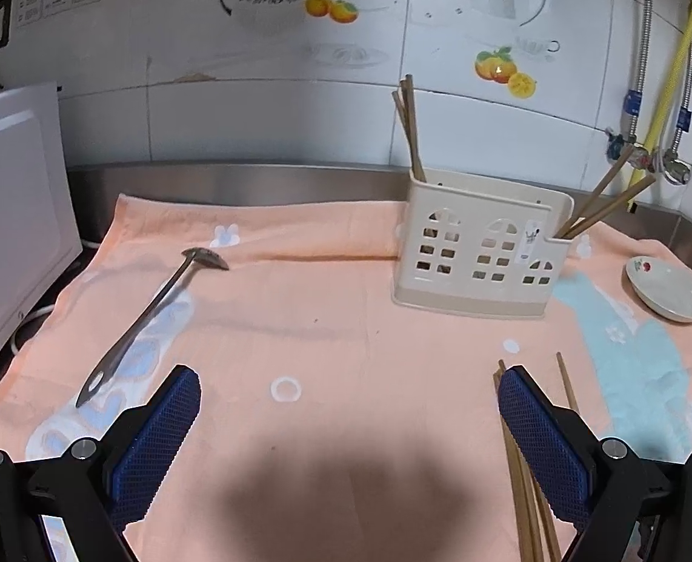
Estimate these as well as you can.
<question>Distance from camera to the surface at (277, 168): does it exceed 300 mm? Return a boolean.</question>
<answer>true</answer>
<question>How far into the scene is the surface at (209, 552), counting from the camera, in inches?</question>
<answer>about 6.9 in</answer>
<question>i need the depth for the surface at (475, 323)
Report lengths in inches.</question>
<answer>about 15.7 in</answer>
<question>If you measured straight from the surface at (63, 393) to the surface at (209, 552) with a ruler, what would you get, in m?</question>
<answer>about 0.195 m</answer>
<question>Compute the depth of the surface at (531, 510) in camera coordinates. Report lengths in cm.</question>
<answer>about 20.9 cm</answer>
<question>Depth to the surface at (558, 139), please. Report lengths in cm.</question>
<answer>about 47.1 cm</answer>
